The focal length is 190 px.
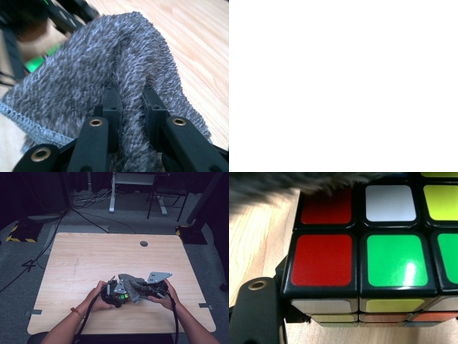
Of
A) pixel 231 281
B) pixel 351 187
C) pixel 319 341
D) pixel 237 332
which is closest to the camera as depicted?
pixel 237 332

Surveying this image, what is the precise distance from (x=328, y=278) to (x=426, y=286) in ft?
0.101

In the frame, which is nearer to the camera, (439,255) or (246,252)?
(439,255)

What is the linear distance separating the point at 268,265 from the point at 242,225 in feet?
0.180

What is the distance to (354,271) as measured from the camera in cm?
6.1

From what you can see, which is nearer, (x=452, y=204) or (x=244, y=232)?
(x=452, y=204)

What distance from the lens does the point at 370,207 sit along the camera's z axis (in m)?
0.071

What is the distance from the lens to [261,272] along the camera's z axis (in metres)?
0.163

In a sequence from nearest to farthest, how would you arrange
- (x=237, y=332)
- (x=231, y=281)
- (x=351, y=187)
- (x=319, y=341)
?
1. (x=237, y=332)
2. (x=351, y=187)
3. (x=319, y=341)
4. (x=231, y=281)

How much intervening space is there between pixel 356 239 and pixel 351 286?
0.057 ft

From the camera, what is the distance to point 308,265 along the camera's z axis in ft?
0.209

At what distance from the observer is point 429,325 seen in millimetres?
111

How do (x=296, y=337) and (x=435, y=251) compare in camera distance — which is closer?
(x=435, y=251)

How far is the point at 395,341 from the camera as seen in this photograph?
4.69 inches

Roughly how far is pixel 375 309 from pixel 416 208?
4.2cm

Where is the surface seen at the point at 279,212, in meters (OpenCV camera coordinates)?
(-0.059, -0.043, 0.184)

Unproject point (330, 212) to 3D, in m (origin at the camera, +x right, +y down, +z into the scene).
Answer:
(-0.005, -0.017, 0.073)

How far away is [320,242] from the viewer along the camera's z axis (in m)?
0.067

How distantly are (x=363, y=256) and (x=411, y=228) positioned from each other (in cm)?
2.2

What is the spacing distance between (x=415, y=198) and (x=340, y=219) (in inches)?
1.21

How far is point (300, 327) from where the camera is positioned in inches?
5.43

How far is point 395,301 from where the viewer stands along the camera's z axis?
61 millimetres

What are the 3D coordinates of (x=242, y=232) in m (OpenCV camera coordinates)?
(-0.093, -0.024, 0.184)
